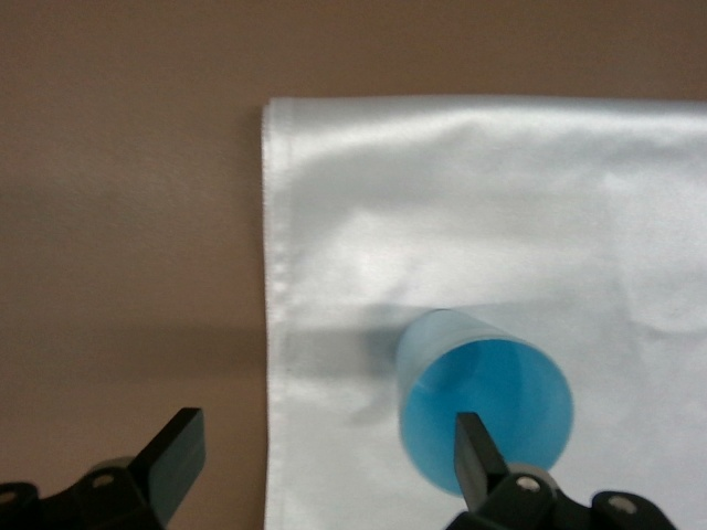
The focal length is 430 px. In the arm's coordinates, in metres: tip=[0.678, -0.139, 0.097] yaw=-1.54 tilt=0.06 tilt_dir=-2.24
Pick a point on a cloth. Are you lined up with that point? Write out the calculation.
Cloth: at (497, 221)
Going straight down, the gripper lands at: (332, 352)
Gap right in the image ≈ 0.098 m
Gap up in the image ≈ 0.077 m
Image right, in the arm's axes = (cos(yaw), sin(yaw)) = (cos(-1.54), sin(-1.54)) = (0.031, -1.000)
Image up, in the arm's axes = (-sin(yaw), cos(yaw)) = (1.000, 0.031)
Move = gap right * image right + gap up * image up = 0.098 * (0.031, -1.000) + 0.077 * (1.000, 0.031) = (0.080, -0.096) m
Goal = tip + move = (0.678, -0.139) + (0.080, -0.096) = (0.758, -0.235) m
Length of the move = sqrt(0.080^2 + (-0.096)^2) = 0.125 m
Lined up (within 0.02 m)? 0.125 >= 0.02, so no
